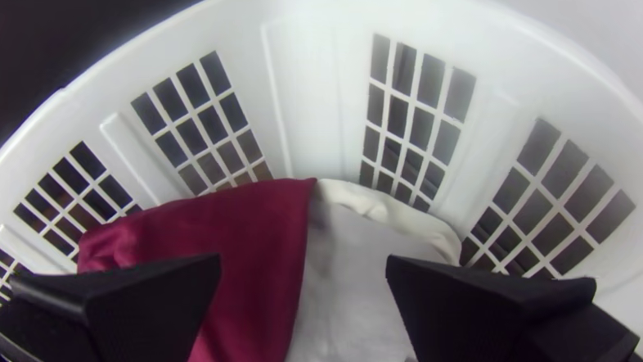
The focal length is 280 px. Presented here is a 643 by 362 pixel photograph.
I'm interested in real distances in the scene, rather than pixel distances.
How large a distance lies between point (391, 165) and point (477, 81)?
116mm

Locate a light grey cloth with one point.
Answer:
(352, 291)

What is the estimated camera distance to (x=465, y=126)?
167mm

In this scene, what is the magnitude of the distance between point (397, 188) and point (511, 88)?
144mm

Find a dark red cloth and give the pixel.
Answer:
(257, 282)

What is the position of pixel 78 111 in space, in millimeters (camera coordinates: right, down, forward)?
(-179, -54, 147)

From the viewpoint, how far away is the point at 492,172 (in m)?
0.164

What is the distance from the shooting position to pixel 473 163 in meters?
0.174

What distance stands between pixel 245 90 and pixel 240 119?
27mm

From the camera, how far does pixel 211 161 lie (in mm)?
249

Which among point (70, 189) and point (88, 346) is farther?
point (70, 189)

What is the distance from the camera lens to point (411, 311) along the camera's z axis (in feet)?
0.292

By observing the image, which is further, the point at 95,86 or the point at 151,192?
the point at 151,192

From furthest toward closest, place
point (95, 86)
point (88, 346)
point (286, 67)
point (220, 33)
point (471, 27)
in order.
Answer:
point (286, 67), point (220, 33), point (95, 86), point (471, 27), point (88, 346)

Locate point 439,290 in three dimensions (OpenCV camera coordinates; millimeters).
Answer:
(35, 31, 72)

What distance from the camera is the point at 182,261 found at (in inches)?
3.22

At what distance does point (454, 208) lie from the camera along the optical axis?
20.6cm

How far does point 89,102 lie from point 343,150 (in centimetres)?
22.8

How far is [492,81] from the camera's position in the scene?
13.5 centimetres
